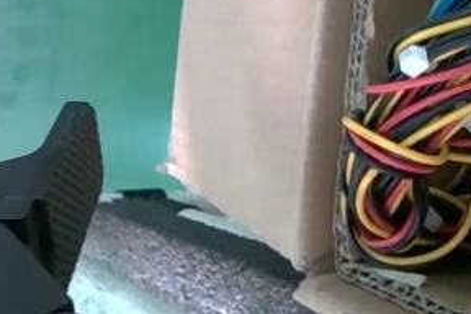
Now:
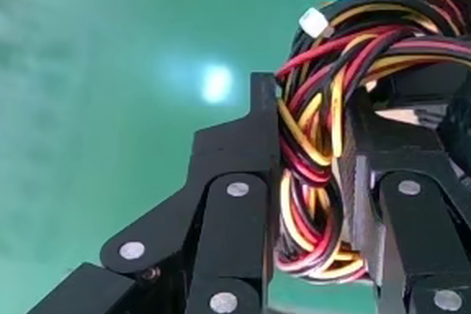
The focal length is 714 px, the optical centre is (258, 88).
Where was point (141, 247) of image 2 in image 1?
on the gripper
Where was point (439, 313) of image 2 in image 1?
on the gripper
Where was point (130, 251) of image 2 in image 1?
on the gripper
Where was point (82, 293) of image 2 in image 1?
on the gripper
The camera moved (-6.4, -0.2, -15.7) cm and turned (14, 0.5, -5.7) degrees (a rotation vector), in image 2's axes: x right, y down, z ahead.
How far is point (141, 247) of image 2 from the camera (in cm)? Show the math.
In image 1: it moves with the camera, so can't triangulate
Depth by eye: about 10.9 cm
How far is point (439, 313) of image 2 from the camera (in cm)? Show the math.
In image 1: it moves with the camera, so can't triangulate
Depth by eye: about 9.4 cm
